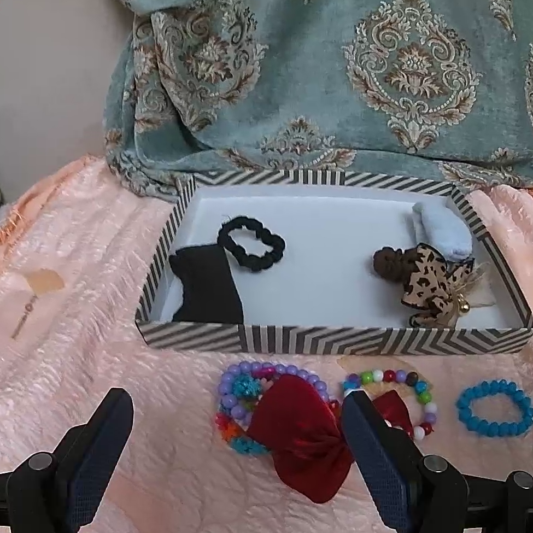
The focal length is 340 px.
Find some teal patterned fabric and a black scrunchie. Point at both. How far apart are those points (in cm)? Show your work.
Teal patterned fabric: at (439, 67), depth: about 32.4 cm
Black scrunchie: at (251, 262), depth: about 30.0 cm
Difference across the image: about 41.9 cm
Depth difference = 32.4 - 30.0 = 2.4 cm
Total distance = sqrt(difference across the image^2 + depth difference^2) = sqrt(41.9^2 + 2.4^2) = 42.0 cm
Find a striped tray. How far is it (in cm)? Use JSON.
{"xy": [159, 333], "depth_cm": 24.7}
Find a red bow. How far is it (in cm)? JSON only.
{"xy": [293, 422], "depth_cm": 18.7}
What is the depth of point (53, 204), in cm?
44.0
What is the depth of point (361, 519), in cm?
16.5
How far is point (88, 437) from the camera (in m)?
0.080
